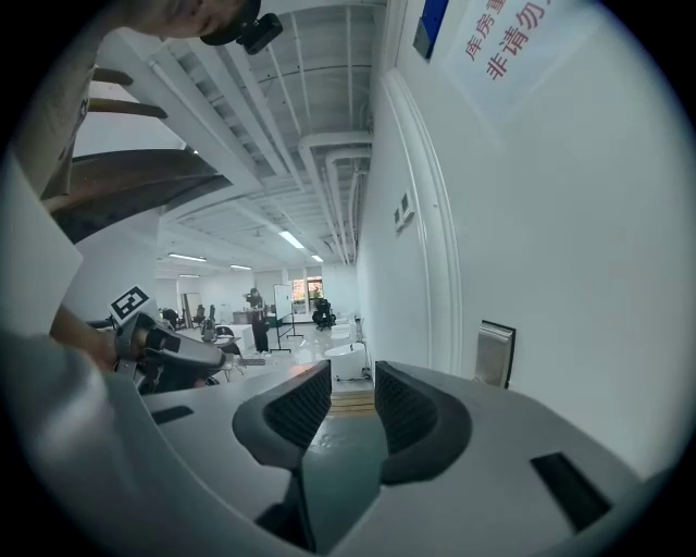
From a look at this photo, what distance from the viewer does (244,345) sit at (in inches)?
131.73

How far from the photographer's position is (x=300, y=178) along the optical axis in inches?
54.52

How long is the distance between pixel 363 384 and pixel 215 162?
3.270 m

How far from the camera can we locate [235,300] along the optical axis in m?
3.801

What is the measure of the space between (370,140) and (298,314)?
4.272 meters

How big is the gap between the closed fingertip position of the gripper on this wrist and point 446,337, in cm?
32.6

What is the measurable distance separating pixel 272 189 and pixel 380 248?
54.90 inches

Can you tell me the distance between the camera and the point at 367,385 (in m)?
2.319

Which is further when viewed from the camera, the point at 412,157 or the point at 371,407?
the point at 371,407

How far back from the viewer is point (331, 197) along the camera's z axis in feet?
5.657

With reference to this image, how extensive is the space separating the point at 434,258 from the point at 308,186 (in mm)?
1692

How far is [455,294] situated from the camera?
1.016ft

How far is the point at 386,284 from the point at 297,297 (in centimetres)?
377.3

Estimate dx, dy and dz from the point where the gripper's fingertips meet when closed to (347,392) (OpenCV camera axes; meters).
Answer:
(-0.040, 1.440, 1.913)

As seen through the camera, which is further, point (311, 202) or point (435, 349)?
point (311, 202)

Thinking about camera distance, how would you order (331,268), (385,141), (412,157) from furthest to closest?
(331,268) → (385,141) → (412,157)

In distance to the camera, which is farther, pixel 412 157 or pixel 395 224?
pixel 395 224

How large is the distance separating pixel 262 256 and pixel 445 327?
4.199m

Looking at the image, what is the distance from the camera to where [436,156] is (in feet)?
0.987

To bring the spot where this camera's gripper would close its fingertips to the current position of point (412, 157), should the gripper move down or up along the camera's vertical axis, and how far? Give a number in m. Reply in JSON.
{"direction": "up", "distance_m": 0.406}

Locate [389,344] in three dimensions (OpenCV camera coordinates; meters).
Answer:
(0.261, 0.406, 1.046)

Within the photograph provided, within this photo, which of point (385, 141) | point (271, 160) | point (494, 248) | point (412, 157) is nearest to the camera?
point (494, 248)

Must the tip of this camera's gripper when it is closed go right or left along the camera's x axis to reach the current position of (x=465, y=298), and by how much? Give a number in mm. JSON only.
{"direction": "right", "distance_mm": 230}

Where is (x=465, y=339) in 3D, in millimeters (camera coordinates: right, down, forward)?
(228, 112, 277)

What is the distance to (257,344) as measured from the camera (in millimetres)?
3561

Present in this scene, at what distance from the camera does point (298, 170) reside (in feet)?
4.293

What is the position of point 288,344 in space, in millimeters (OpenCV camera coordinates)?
(-1616, 1579, 3979)
